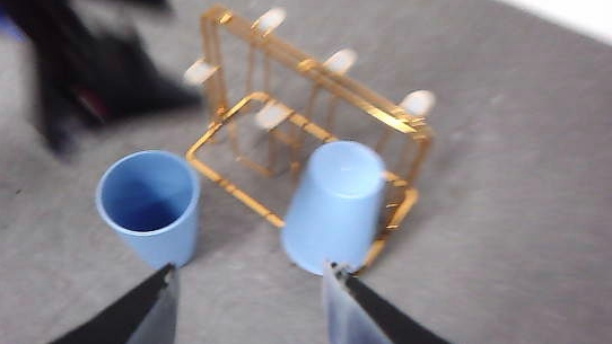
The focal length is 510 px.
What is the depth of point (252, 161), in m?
0.572
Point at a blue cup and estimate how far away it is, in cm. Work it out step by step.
Position in the image: (149, 191)
Edges: (147, 151), (147, 262)
Apparent span = 262 − 151 = 111 px
Physical span ≈ 10.2 cm
Depth = focal length × physical span ÷ apparent span = 510 × 10.2 ÷ 111 = 46.9 cm
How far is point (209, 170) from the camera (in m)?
0.564
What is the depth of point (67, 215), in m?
0.531
